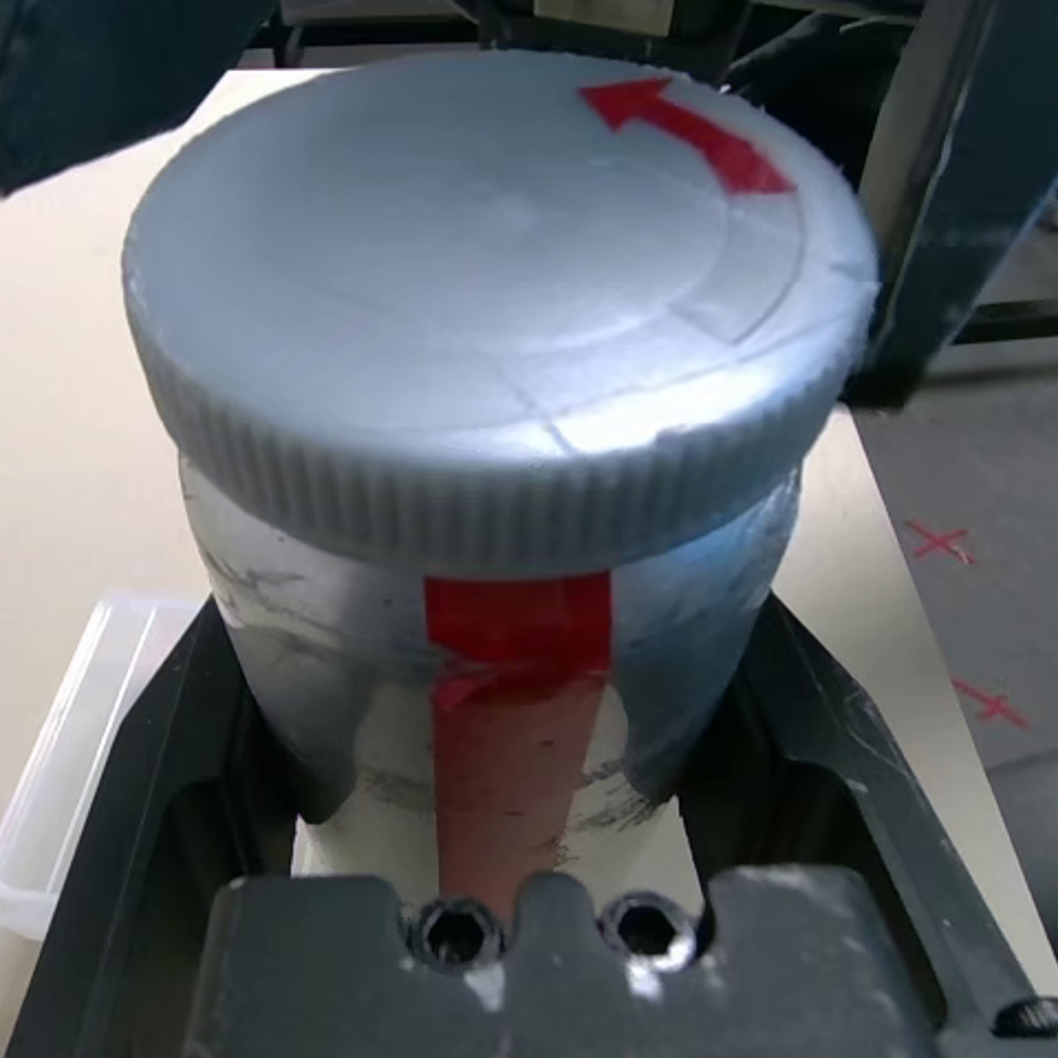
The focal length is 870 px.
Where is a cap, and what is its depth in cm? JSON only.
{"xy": [494, 314], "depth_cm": 5.9}
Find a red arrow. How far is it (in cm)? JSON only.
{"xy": [746, 170], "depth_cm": 6.7}
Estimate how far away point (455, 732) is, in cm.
7.4
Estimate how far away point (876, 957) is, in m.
0.06
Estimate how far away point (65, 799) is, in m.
0.23
